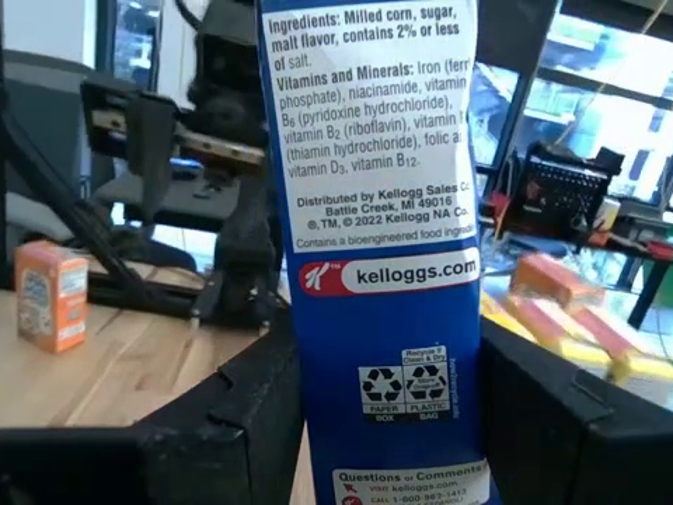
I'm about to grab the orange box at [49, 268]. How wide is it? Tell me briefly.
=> I'd put it at 8.5 centimetres.
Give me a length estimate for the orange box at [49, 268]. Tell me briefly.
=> It's about 13.5 centimetres long.
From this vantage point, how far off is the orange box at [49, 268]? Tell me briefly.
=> 53.1 centimetres or so.
